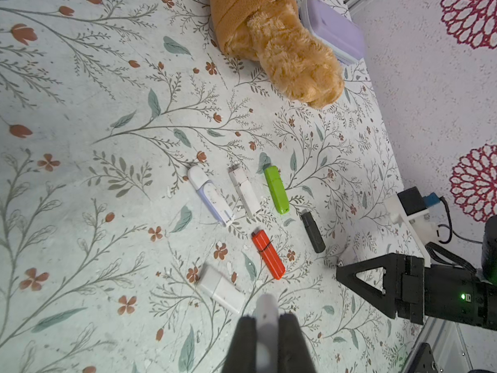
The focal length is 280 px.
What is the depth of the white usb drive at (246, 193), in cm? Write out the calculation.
Actual size ≈ 5.6 cm
Edges: (234, 167), (255, 212)
Size in the image = √((255 - 234)² + (212 - 167)²) = 50 px
Distance = focal length · actual size / size in the image = 280 · 5.6 / 50 = 31.4 cm
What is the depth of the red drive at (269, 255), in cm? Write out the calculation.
Actual size ≈ 5.9 cm
Edges: (256, 232), (281, 277)
Size in the image = √((281 - 256)² + (277 - 232)²) = 51 px
Distance = focal length · actual size / size in the image = 280 · 5.9 / 51 = 32.4 cm
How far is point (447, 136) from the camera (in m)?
0.671
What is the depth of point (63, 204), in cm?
20.8
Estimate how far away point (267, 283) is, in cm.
32.2
